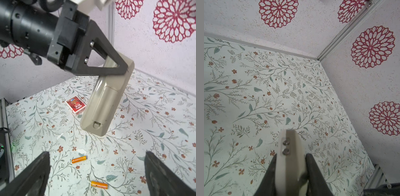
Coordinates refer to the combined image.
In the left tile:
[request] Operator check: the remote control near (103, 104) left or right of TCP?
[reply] right
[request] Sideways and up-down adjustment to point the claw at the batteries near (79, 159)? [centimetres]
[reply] left 5.1 cm, down 22.0 cm
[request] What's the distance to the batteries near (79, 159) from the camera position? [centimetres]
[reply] 32.6 cm
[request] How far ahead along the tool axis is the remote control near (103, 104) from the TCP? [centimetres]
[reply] 8.7 cm
